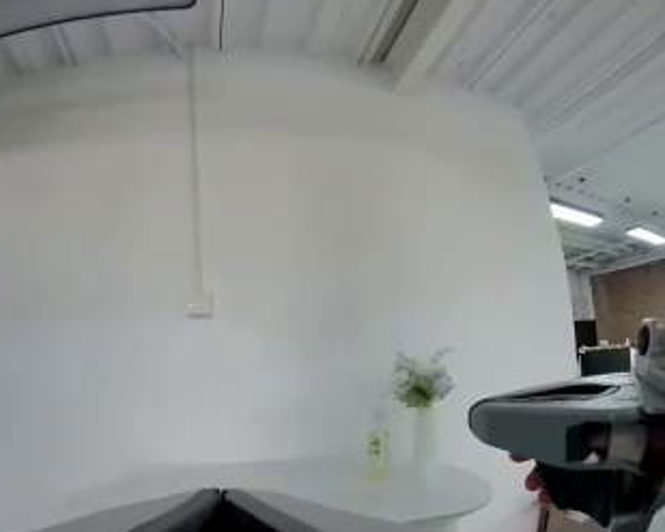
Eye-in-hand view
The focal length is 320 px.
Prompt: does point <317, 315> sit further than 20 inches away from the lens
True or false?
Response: true

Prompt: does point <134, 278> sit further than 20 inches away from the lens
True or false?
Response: true

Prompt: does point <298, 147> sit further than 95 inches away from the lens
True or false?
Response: false

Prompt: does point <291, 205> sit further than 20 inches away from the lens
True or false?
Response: true

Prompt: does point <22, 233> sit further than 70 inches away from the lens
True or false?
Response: false

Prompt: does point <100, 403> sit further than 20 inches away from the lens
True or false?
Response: true

